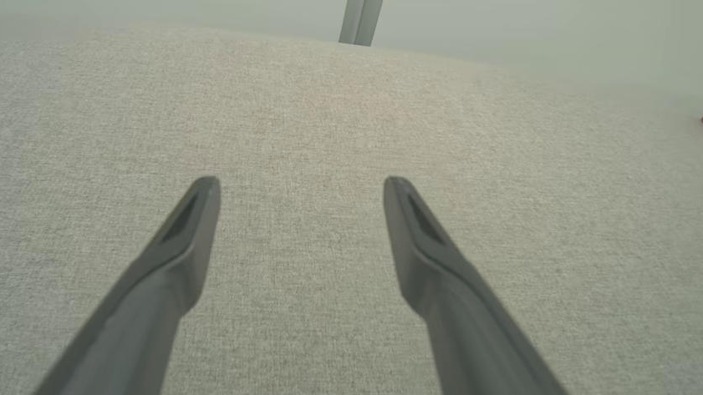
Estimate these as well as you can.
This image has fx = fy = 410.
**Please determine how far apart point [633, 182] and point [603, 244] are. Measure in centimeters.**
Close to 9.7 cm.

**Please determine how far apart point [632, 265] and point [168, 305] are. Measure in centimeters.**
Close to 28.9 cm.

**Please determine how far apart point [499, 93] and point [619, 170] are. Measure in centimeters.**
Close to 13.1 cm.

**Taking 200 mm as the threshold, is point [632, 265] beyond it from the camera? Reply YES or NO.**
YES

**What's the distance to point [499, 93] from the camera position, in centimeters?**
Roughly 43.1 cm from the viewpoint.

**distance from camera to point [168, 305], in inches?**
Roughly 2.9 in.

